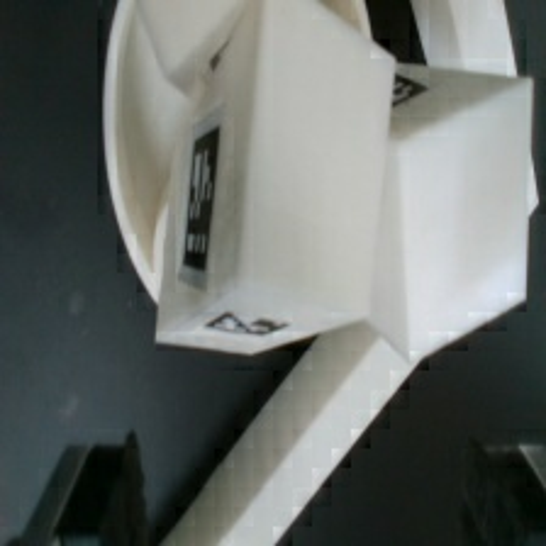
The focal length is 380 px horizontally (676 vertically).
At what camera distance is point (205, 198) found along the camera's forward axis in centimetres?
9.3

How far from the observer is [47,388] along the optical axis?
179mm

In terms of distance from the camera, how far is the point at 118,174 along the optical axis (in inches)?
5.26

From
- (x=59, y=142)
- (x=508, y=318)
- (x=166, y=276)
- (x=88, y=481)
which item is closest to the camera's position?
(x=88, y=481)

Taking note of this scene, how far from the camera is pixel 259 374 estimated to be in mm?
203

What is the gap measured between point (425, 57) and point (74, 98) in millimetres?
154

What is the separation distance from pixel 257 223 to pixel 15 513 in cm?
18.6

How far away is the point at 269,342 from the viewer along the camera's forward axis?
0.417ft

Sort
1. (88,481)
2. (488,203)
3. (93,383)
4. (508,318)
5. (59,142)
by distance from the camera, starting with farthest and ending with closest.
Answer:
1. (508,318)
2. (93,383)
3. (59,142)
4. (488,203)
5. (88,481)

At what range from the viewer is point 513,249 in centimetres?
10.1

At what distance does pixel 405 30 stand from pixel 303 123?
123 millimetres

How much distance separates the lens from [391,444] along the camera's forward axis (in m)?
0.233

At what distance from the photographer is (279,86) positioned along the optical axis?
74mm

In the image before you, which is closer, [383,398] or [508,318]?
[383,398]

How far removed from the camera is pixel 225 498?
0.641 feet

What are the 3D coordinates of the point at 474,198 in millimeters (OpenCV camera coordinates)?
(49, -10, 95)

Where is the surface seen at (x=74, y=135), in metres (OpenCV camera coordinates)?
(-0.083, -0.031, 0.158)

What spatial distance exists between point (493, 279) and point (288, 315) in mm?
55

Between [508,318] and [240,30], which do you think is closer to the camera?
[240,30]

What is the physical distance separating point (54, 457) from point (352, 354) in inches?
5.77

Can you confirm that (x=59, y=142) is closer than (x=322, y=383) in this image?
Yes

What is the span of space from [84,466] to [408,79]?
0.344ft

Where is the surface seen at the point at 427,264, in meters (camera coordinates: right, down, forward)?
(0.037, -0.001, 0.096)
